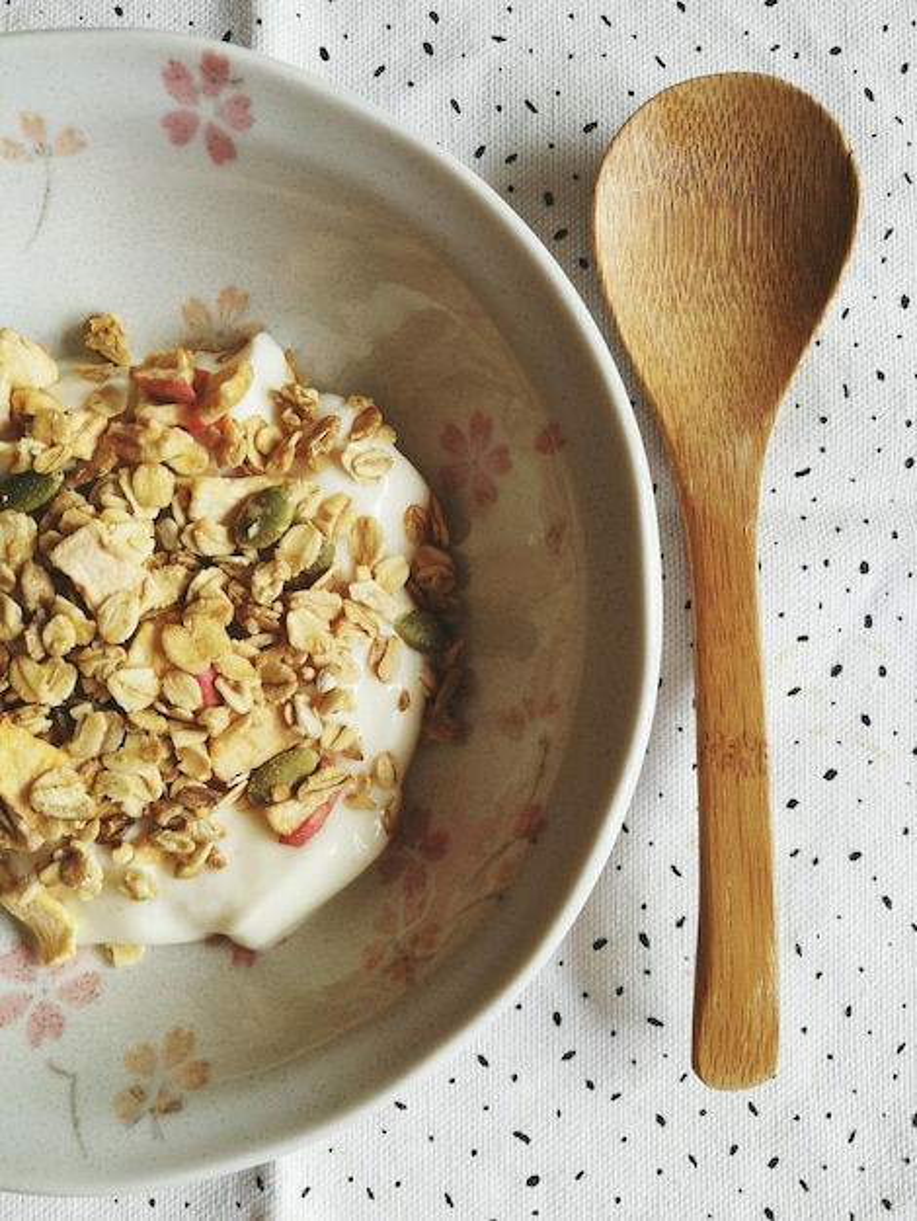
what's the real distance the wooden spoon at [718, 385] to the pumpkin seed at [281, 775]
Options: 0.089 meters | 0.023 meters | 0.045 meters | 0.011 meters
0.089 meters
How much jaw opening does the spoon handle at [730, 802] require?
0.010 meters.
wondering how long the spoon handle at [730, 802] is
Options: 0.045 meters | 0.172 meters | 0.023 meters | 0.088 meters
0.088 meters
Pick the larger object: the wooden spoon at [718, 385] or the pumpkin seed at [281, 775].
Options: the wooden spoon | the pumpkin seed
the wooden spoon
Camera distance of the spoon handle at [730, 802]?
Options: 0.461 meters | 0.277 meters
0.277 meters
